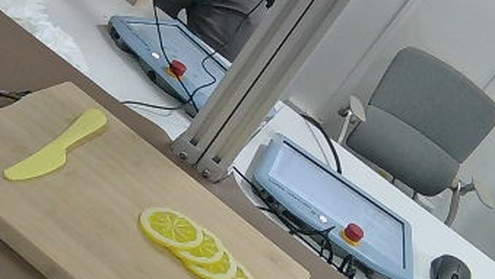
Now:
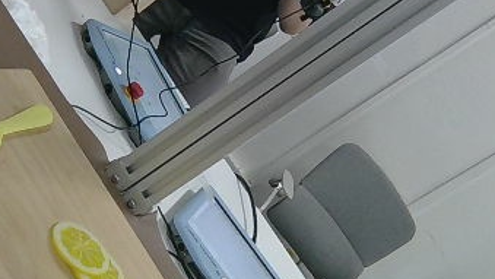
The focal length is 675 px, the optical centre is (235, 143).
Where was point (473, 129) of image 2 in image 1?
out of view
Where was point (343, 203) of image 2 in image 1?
[418, 108]
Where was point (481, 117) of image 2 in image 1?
out of view
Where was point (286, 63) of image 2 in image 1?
out of view
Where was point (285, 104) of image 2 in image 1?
[318, 27]
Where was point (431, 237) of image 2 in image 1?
out of view
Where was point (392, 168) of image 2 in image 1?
[455, 58]
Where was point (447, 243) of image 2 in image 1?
out of view
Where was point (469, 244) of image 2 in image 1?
out of view
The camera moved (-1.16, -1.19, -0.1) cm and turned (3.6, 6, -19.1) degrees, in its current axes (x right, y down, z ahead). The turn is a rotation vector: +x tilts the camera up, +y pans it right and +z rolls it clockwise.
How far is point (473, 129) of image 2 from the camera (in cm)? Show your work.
Match in image 1: out of view, so can't triangulate
Depth by eye ≈ 249.7 cm
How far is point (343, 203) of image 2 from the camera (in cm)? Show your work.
Match in image 1: (418, 108)
Lens distortion: small
With the camera's turn undone = (418, 108) rotated by (-3.6, -6, 19.1) degrees = (340, 199)
Disparity in y = 199 − 203 = -4 px, too small to triangulate
Depth by eye ≈ 243.4 cm
